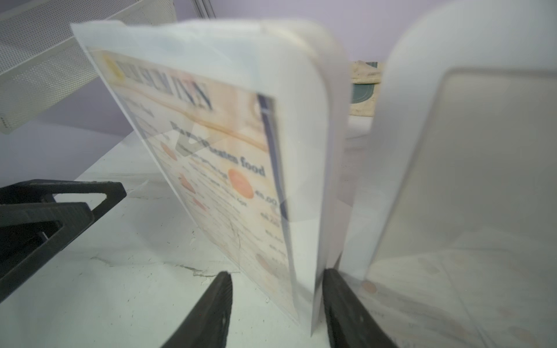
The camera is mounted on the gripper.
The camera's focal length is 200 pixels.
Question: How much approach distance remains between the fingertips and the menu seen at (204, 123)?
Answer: Approx. 0.9 centimetres.

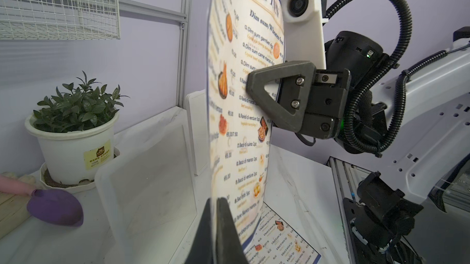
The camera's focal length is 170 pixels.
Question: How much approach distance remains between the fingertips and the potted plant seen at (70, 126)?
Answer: Approx. 24.1 centimetres.

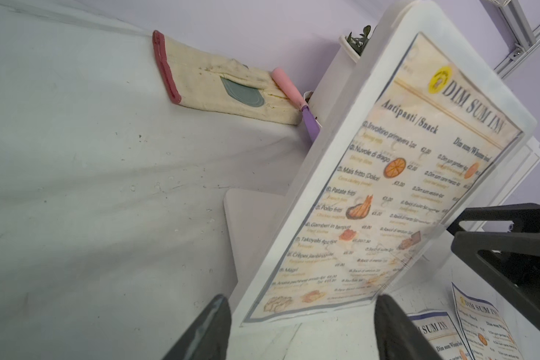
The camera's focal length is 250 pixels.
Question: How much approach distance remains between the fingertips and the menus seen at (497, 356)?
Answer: Approx. 13.5 centimetres.

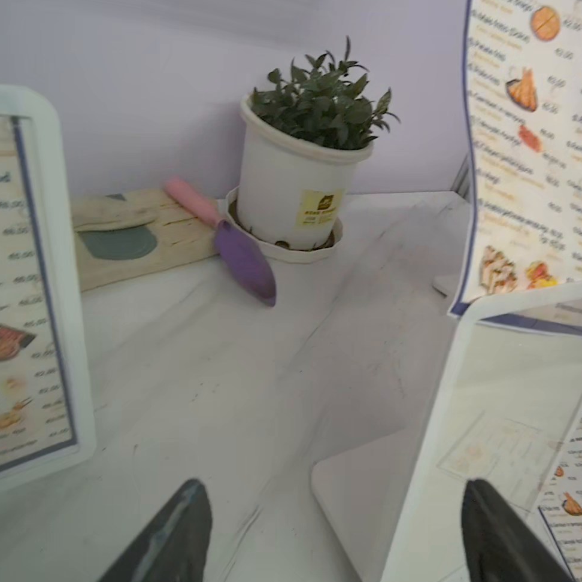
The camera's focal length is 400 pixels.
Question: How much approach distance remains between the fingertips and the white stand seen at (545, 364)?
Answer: Approx. 12.2 centimetres.

